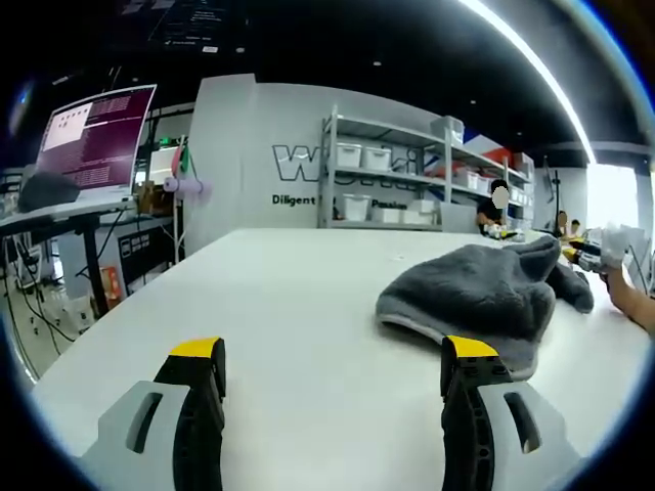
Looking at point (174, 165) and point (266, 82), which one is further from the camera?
point (266, 82)

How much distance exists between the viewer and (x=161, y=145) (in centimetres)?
238.6

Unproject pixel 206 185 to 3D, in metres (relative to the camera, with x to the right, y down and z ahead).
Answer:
(-1.447, -0.684, 2.153)

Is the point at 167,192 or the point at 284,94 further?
the point at 284,94

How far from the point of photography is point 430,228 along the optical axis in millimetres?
2393

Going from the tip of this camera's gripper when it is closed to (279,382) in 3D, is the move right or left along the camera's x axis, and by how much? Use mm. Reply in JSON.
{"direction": "left", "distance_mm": 31}

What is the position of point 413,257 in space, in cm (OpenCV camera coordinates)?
(20.0, 3.0, 49.8)

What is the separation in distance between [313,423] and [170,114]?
407.5 cm

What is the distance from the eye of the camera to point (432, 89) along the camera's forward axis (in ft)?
7.159

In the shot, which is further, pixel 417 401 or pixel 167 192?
pixel 167 192

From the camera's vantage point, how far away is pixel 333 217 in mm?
2320

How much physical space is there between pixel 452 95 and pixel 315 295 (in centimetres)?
341.8

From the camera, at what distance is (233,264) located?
37.7 centimetres

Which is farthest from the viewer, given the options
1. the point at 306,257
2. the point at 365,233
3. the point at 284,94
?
the point at 284,94

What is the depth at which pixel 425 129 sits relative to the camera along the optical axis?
2854 mm

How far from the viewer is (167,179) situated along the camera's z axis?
1470 mm

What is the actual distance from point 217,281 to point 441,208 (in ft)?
5.661

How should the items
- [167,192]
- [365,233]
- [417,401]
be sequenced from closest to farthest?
[417,401], [365,233], [167,192]

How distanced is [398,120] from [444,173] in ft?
3.492

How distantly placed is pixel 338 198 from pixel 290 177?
656 mm

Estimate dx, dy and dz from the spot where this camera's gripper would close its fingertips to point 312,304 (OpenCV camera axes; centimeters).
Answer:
(-1.8, 1.7, 11.5)

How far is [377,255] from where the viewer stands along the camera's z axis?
0.509 meters

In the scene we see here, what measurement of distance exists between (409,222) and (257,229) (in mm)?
1903

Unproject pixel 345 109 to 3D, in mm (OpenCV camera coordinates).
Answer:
(193, -1827, 2537)

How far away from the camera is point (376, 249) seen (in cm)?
58.8

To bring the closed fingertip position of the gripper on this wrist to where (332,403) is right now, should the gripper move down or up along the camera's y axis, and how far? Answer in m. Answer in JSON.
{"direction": "down", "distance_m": 0.043}

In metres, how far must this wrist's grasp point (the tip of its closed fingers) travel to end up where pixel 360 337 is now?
0.067
